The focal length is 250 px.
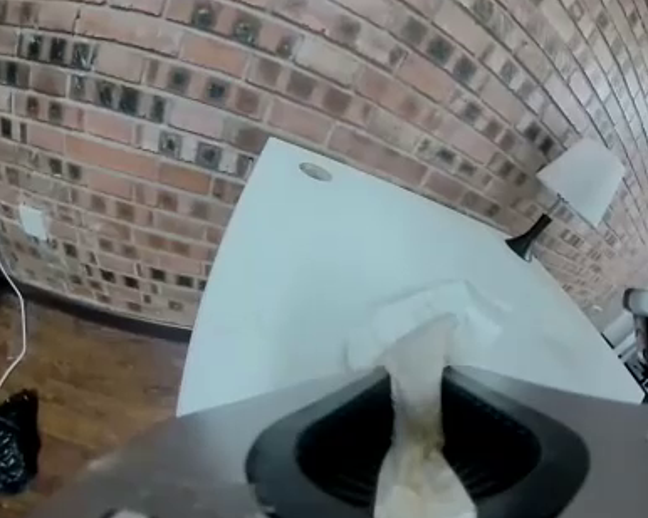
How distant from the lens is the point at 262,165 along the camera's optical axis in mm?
364

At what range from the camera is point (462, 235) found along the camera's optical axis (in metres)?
0.474

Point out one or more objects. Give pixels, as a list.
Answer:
- brick wall (281, 2)

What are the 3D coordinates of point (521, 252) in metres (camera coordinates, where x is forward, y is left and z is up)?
(0.539, -0.517, 0.011)

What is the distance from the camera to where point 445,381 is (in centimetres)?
8.6

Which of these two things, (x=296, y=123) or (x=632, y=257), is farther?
(x=632, y=257)

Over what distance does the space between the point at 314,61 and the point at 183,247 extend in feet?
1.641

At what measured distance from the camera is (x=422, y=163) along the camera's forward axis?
501 mm

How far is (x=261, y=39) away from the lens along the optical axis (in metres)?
0.345

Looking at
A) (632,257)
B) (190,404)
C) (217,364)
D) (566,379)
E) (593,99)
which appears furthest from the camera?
(632,257)

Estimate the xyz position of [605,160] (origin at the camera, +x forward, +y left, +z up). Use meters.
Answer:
(0.310, -0.601, 0.219)

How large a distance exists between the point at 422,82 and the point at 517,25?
0.243 meters

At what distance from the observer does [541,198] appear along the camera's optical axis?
0.564m

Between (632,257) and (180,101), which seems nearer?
(180,101)

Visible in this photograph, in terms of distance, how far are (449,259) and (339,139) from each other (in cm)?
30.7

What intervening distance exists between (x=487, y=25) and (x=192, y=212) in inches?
28.01

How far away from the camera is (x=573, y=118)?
387mm

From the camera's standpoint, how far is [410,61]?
1.181 ft
